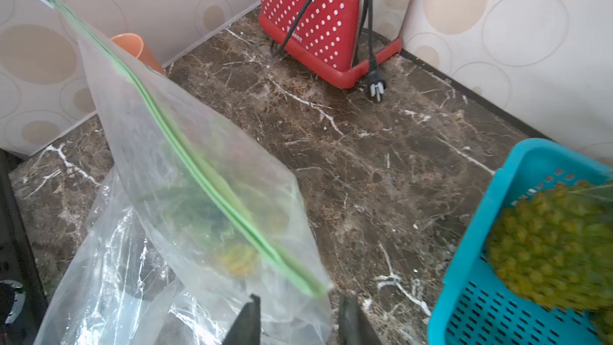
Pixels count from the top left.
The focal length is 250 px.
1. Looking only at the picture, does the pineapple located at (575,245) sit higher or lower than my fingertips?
higher
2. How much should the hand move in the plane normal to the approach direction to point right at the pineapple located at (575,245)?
0.238 m to the right and 0.064 m down
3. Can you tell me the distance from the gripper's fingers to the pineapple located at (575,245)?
0.269 m
